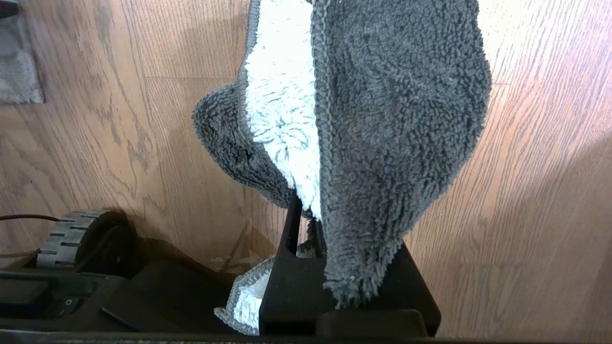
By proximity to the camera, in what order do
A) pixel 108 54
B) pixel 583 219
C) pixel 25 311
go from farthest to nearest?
pixel 583 219 > pixel 108 54 > pixel 25 311

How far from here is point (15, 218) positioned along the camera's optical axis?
1.682 ft

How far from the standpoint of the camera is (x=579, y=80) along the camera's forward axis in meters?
0.43

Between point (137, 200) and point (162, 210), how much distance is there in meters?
0.04

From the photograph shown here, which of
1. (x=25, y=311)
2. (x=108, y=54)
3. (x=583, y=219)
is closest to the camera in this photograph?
(x=25, y=311)

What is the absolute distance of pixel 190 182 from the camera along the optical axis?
1.598 feet

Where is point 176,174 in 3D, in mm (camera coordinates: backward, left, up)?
(-482, 208, -1)

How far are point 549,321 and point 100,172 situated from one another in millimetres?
903

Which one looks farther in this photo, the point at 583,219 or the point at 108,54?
the point at 583,219

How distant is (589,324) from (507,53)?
62.6 centimetres

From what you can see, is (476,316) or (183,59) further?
(476,316)

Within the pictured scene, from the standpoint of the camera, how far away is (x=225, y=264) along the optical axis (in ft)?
1.79

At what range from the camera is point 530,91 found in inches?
17.00

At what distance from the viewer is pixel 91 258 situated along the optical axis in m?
0.41

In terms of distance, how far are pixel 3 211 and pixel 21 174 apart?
0.278 ft

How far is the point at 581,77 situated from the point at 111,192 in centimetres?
72.7

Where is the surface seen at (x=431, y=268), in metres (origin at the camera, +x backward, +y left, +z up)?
(-0.552, -0.221, -0.171)

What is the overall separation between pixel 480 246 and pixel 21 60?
0.76 m

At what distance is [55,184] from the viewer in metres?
0.49

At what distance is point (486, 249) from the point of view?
544mm

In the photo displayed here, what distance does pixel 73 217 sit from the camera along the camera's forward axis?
0.44 metres

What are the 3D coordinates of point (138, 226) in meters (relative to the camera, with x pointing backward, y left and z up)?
(-0.524, 0.292, -0.091)

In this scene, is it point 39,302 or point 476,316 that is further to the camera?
point 476,316
